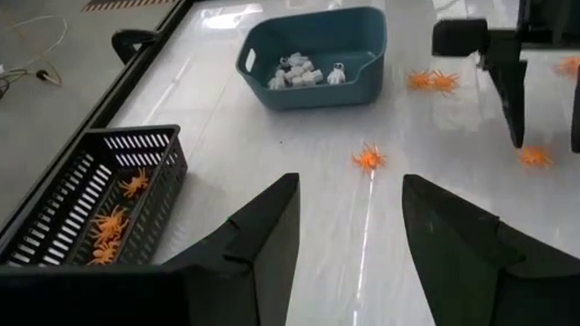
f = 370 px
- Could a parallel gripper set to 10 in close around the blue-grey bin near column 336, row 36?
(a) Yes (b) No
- (a)
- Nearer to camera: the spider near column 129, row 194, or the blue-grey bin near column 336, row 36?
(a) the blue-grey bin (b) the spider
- (b)
